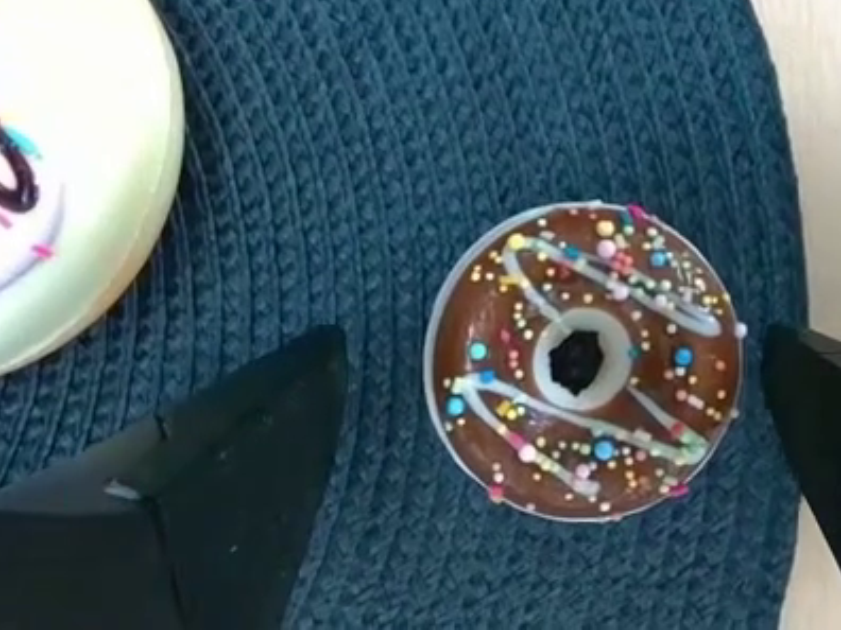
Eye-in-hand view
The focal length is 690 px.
Input: how to center the jaws on the brown donut? left or right, up or down, how much
Measure in millimeters. Leave out the unit. Use signs: + is right and up.
Output: [2, 3]
